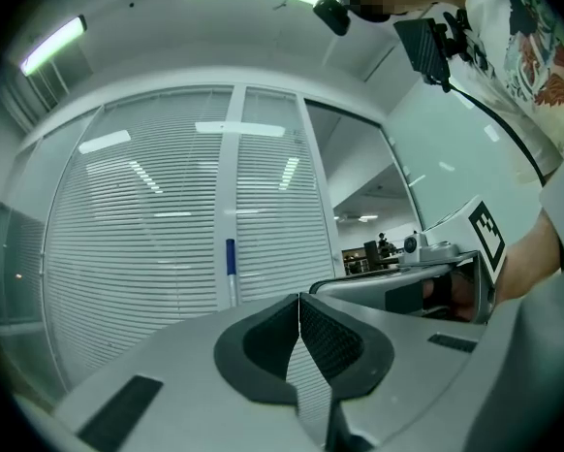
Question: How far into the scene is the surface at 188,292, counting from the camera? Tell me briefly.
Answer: In camera coordinates, the surface at 188,292 has a depth of 45.8cm.

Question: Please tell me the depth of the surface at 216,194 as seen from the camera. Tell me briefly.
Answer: The range from the camera to the surface at 216,194 is 57.9cm.

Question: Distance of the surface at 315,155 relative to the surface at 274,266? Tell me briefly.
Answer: The straight-line distance between the surface at 274,266 and the surface at 315,155 is 63.7cm.

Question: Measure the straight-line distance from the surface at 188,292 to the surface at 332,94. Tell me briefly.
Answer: The segment joining the surface at 188,292 and the surface at 332,94 has a length of 177.1cm.

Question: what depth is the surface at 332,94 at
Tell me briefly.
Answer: In this image, the depth of the surface at 332,94 is roughly 103.5cm.

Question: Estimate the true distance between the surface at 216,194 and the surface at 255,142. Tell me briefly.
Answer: The Euclidean distance from the surface at 216,194 to the surface at 255,142 measures 36.1cm.

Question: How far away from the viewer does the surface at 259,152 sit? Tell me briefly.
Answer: The distance between the lens and the surface at 259,152 is 69.2cm.

